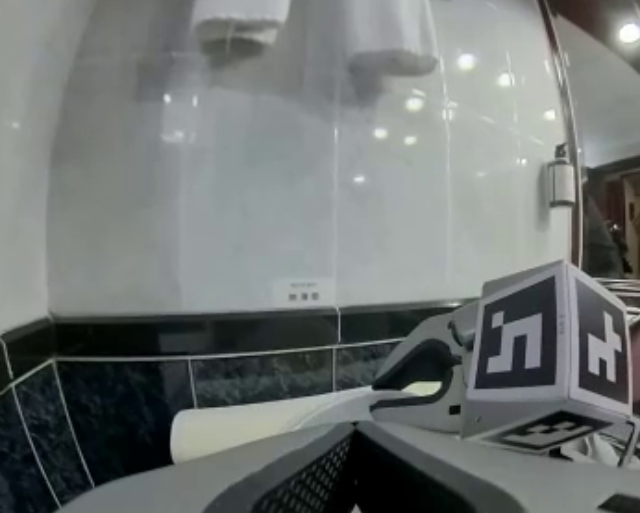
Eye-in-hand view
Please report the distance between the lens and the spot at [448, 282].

It's 0.509 m away.

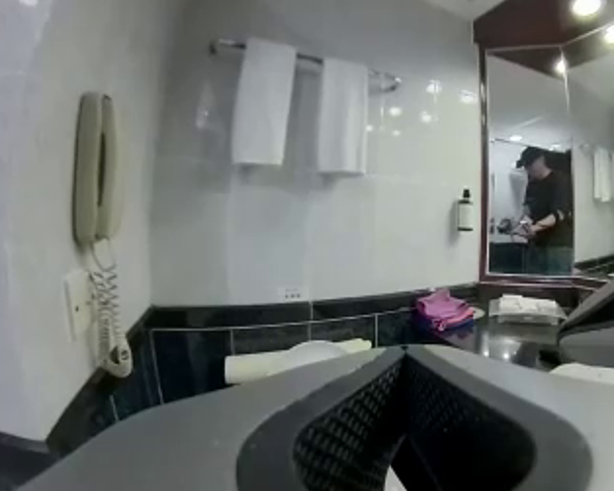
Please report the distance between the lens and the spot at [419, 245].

It's 1.014 m away.

